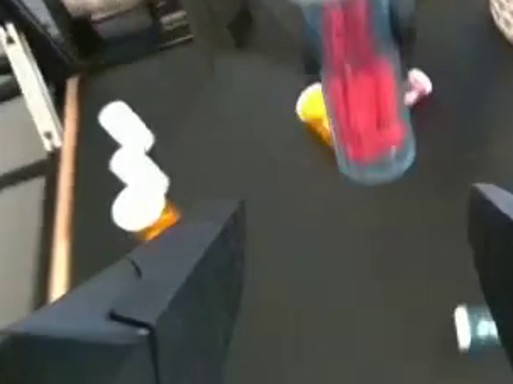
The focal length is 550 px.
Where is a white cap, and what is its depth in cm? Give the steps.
Location: (124, 126)
Opposite edges: (104, 106), (148, 149)
Span in pixels = √((148 - 104)² + (149 - 106)²) = 62 px
Physical span ≈ 6.3 cm
Distance from the camera = focal length · physical span / span in pixels = 550 · 6.3 / 62 = 55.9 cm
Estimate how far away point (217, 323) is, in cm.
8.5
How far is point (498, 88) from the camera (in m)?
0.54
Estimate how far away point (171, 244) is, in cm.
8.0
